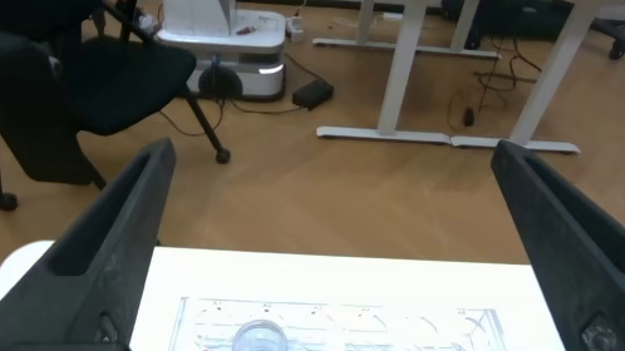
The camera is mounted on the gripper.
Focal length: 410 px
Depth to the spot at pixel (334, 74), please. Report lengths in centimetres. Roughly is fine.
221 centimetres
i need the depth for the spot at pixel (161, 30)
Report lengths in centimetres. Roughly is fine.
176 centimetres
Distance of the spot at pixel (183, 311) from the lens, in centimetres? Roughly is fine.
30 centimetres
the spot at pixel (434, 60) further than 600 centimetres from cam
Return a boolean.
false
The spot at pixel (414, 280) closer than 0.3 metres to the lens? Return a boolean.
false
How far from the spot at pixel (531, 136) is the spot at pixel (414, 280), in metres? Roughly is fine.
1.80 metres
